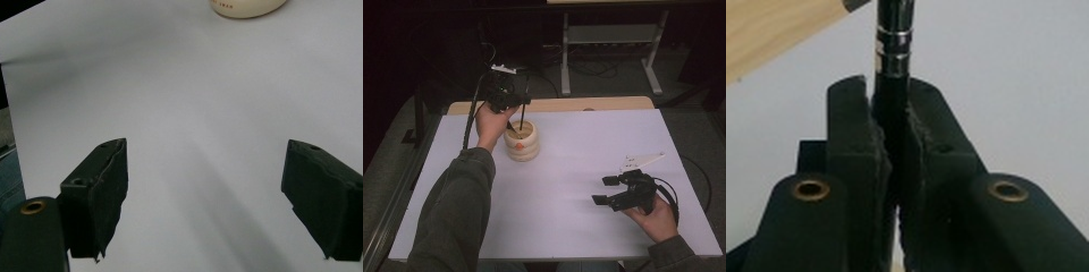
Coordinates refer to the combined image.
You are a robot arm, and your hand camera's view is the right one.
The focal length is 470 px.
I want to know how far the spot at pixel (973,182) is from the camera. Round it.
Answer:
Approximately 8 centimetres.
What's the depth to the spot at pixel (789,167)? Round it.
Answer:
Approximately 29 centimetres.
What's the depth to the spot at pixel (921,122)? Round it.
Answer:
Approximately 9 centimetres.
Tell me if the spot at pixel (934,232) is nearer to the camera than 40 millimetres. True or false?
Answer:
False.
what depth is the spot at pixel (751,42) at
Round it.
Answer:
Approximately 35 centimetres.
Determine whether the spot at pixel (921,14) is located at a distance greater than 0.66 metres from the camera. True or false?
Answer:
False.
